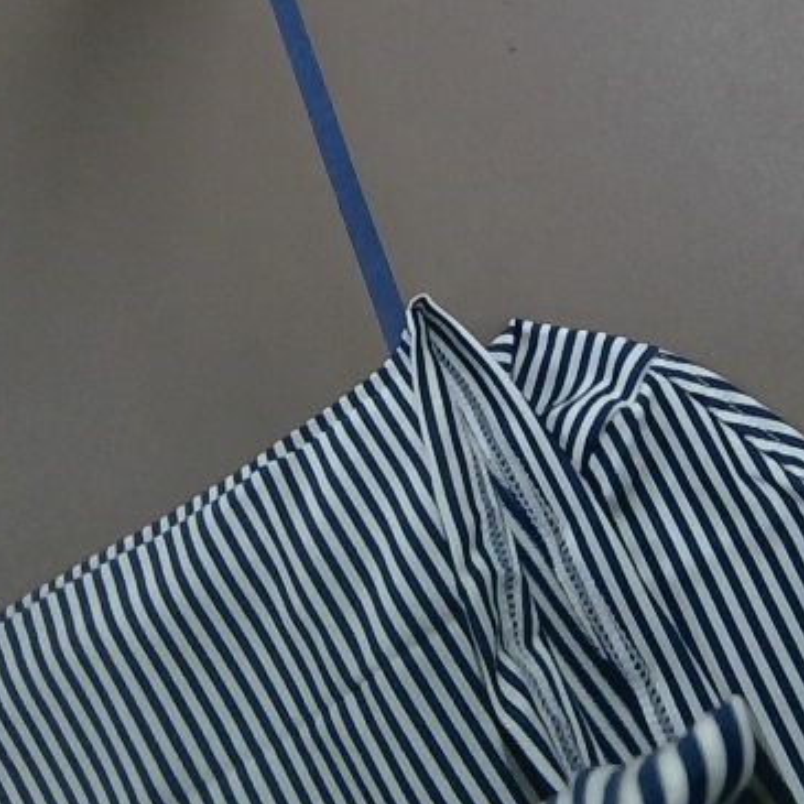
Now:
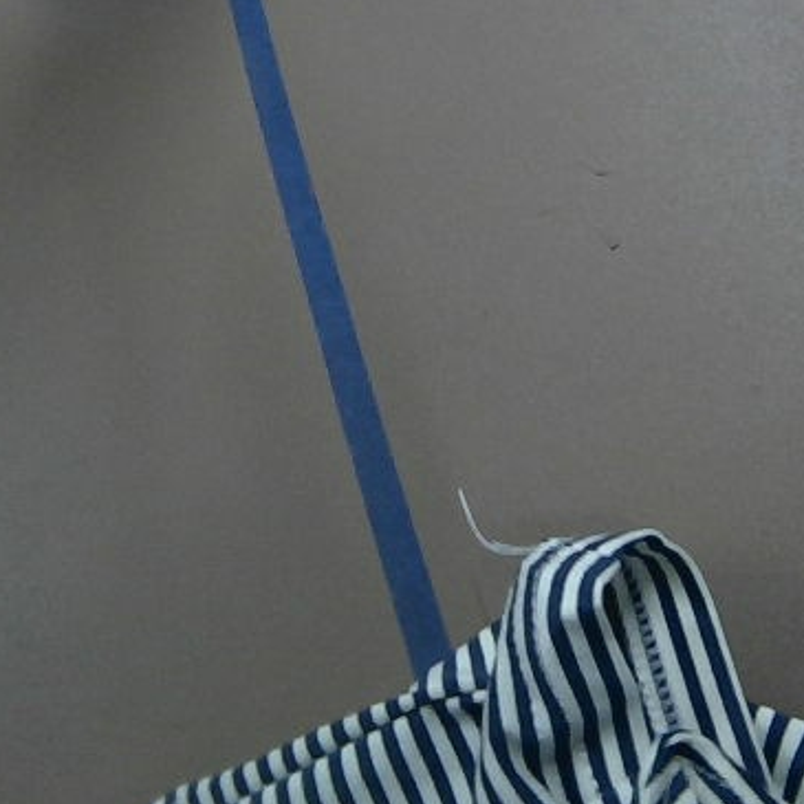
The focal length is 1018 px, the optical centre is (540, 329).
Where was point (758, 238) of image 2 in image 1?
[611, 34]
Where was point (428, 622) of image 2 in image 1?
[389, 294]
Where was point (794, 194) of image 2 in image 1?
[636, 3]
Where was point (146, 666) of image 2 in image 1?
[197, 342]
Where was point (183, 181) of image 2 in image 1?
[211, 29]
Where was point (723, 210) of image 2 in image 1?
[588, 17]
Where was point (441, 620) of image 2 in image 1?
[397, 292]
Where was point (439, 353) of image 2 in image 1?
[394, 126]
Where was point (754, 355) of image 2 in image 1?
[606, 108]
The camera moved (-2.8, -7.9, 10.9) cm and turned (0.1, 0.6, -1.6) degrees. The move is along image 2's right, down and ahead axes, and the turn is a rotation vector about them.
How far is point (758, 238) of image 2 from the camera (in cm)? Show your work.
In image 1: (611, 34)
Lens distortion: small
With the camera's turn undone = (611, 34) rotated by (-0.1, -0.6, 1.6) degrees = (608, 38)
Parallax in y = 38 - 238 = -200 px
Pixels from centre = 38 - 329 = -291 px
Depth = (focal length * move down - pixels from centre * move ahead) / parallax = (1018 * (-7.9) - (-291) * 10.9) / (-200) = (-8042.2 - (-3171.9)) / (-200) = -4870.3 / (-200) = 24.4 cm
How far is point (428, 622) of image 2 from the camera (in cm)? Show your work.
In image 1: (389, 294)
Lens distortion: small
With the camera's turn undone = (389, 294) rotated by (-0.1, -0.6, 1.6) degrees = (379, 291)
Parallax in y = 291 - 622 = -331 px
Pixels from centre = 291 - 329 = -38 px
Depth = (focal length * move down - pixels from centre * move ahead) / parallax = (1018 * (-7.9) - (-38) * 10.9) / (-331) = (-8042.2 - (-414.2)) / (-331) = -7628 / (-331) = 23.0 cm
